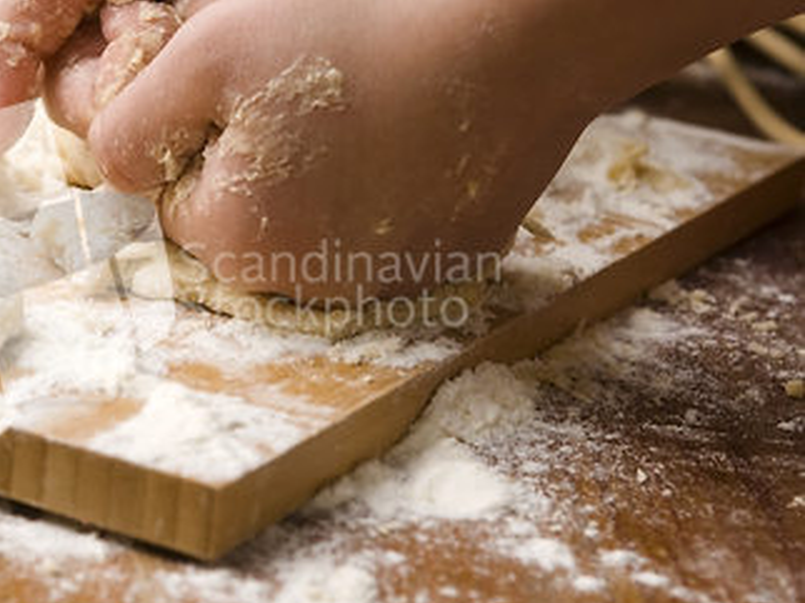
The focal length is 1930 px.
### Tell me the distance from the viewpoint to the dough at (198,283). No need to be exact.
0.43m.

